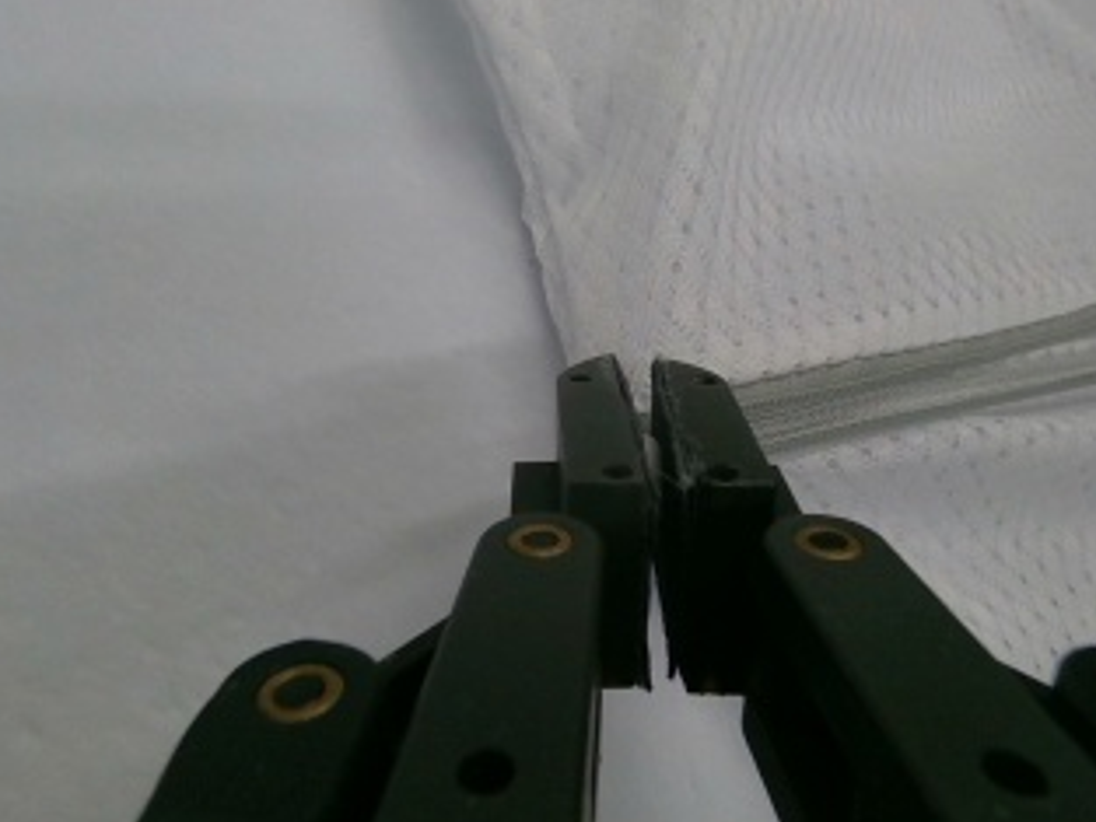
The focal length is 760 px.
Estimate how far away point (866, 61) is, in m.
0.254
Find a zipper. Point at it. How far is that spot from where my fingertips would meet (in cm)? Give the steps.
Where the fingertips would meet: at (625, 463), depth: about 11.4 cm
Zipper: at (1006, 362), depth: about 21.5 cm
Forward = object depth - fingertip depth = 21.5 - 11.4 = 10.1 cm
Right of the fingertips: about 11.7 cm
Down from the fingertips: about -2.2 cm
Total distance = sqrt(forward^2 + right^2 + down^2) = sqrt(10.1^2 + 11.7^2 + (-2.2)^2) = 15.6 cm
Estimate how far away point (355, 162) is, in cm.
15.0
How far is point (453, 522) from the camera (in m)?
0.131
